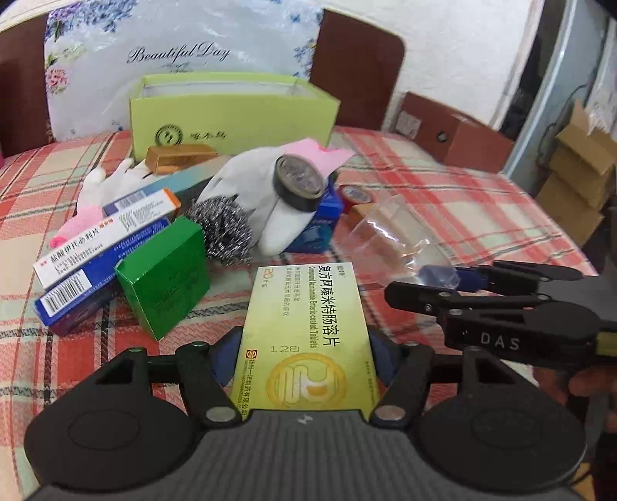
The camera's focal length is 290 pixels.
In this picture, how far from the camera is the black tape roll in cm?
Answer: 20.2 cm
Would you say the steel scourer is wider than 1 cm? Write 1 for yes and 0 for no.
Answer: 1
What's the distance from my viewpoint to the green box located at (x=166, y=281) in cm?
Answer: 15.9 cm
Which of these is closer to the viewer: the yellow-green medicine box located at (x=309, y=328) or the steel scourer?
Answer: the yellow-green medicine box
